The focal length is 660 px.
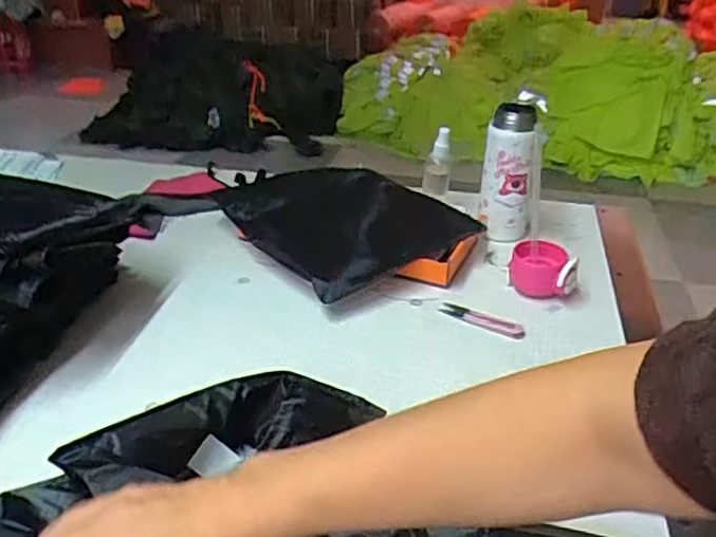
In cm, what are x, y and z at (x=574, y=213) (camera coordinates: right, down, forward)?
(34.9, -8.9, 105.6)

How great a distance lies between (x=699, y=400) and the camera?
270 mm

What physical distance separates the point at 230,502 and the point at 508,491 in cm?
14.7

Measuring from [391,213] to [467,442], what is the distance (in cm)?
62.4

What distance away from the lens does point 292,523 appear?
1.141 feet

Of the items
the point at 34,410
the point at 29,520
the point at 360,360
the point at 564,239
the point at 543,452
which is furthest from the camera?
the point at 564,239

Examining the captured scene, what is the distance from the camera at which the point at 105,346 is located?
0.729m

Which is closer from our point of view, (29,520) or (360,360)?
(29,520)

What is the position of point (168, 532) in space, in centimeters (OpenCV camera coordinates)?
(-10.2, 14.2, 35.3)

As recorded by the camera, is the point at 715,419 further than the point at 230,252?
No

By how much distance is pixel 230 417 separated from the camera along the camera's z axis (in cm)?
56.1

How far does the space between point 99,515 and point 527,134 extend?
0.696 meters

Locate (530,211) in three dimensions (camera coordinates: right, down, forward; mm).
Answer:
(258, -85, 981)

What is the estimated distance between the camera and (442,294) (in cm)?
81.0

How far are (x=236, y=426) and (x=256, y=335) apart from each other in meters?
0.186

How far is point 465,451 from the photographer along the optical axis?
34.1cm

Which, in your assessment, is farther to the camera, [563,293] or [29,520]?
[563,293]

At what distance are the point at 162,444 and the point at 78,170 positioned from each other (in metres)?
0.843

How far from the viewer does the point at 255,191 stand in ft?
3.404

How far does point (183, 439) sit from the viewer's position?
52.4 centimetres

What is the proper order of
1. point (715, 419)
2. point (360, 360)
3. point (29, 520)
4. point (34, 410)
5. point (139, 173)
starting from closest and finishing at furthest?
point (715, 419) < point (29, 520) < point (34, 410) < point (360, 360) < point (139, 173)

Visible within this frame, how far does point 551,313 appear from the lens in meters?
0.789

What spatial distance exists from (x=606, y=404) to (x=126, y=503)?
0.865ft
